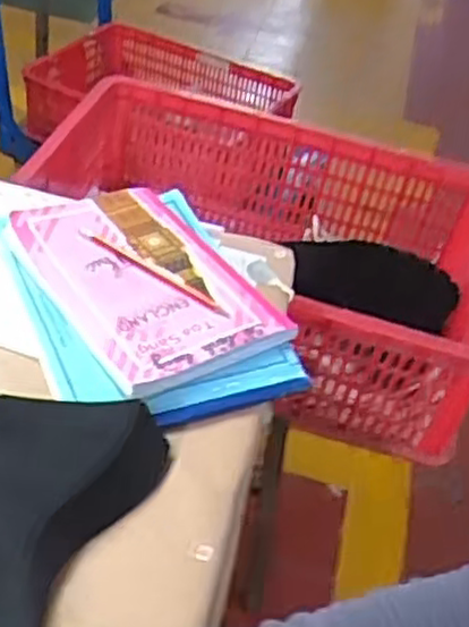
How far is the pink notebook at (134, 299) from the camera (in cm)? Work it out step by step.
Edges: (11, 214), (296, 331)
Physical size ≈ 29.1 cm
Apparent size = √((296 − 11)² + (331 − 214)²) = 308 px
Focal length ≈ 820 px
Distance from the camera = focal length × physical size / apparent size = 820 × 29.1 / 308 = 77.5 cm
